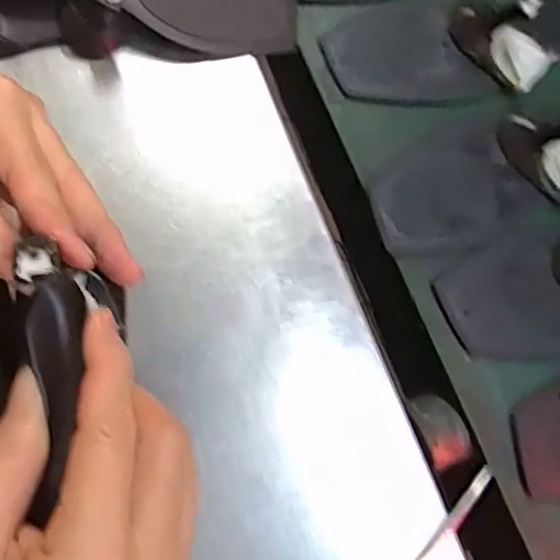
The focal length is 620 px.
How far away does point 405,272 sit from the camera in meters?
0.412

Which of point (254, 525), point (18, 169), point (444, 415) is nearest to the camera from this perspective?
point (18, 169)

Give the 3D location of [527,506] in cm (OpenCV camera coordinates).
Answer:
(14.0, 13.0, 41.0)

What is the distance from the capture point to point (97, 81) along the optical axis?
1.264ft

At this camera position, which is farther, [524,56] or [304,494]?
[524,56]

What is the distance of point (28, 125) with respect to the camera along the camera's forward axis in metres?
0.228

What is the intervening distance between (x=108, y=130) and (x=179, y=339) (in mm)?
140

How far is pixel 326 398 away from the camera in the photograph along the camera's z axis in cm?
37.3

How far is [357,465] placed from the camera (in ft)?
1.208

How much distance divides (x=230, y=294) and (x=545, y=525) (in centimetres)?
22.6

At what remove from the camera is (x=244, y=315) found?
1.229 feet

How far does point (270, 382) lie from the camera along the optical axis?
1.219 feet

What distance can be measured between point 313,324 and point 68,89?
216 mm

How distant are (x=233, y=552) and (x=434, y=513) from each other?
112mm

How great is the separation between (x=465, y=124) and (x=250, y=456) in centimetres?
25.6

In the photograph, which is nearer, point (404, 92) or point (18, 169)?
point (18, 169)

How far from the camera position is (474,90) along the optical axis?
1.428 ft

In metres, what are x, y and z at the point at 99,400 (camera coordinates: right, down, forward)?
(-0.061, 0.040, 0.204)

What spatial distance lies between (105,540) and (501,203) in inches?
13.18

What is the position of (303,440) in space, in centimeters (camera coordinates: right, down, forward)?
(1.0, 8.9, 36.8)

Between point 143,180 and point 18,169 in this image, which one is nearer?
point 18,169

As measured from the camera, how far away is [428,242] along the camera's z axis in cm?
41.7

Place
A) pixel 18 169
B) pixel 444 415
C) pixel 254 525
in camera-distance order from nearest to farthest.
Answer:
pixel 18 169 < pixel 254 525 < pixel 444 415
